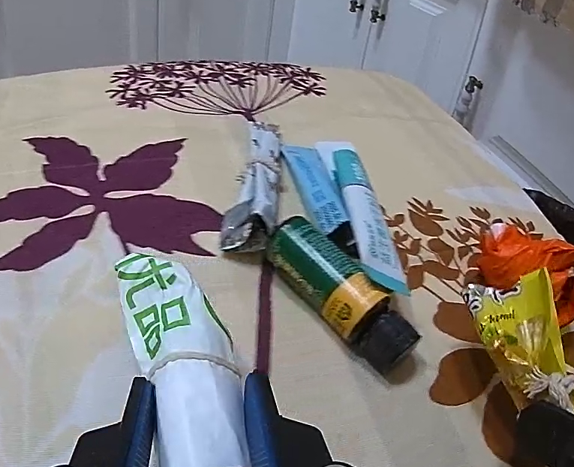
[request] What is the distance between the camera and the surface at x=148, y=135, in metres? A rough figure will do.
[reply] I'd say 0.26 metres.
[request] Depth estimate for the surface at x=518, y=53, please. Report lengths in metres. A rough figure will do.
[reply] Depth: 0.58 metres.
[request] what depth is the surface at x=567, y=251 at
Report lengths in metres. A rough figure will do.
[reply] The depth is 0.18 metres.
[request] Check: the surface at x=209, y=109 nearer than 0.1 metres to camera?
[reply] no
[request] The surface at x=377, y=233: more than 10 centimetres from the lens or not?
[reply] yes
